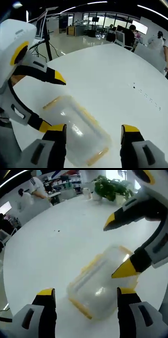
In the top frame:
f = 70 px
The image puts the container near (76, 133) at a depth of 19.0 centimetres.
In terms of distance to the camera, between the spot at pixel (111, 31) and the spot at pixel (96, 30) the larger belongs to the spot at pixel (96, 30).
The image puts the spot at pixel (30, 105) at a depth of 24.4 centimetres.
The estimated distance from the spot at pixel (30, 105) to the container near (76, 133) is 22.4 centimetres.
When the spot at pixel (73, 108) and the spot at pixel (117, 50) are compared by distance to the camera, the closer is the spot at pixel (73, 108).
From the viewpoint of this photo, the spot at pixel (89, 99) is 27.2 centimetres away.
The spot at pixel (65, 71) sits 38.5 centimetres from the camera.
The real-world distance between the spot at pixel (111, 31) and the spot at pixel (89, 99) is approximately 440.4 centimetres.
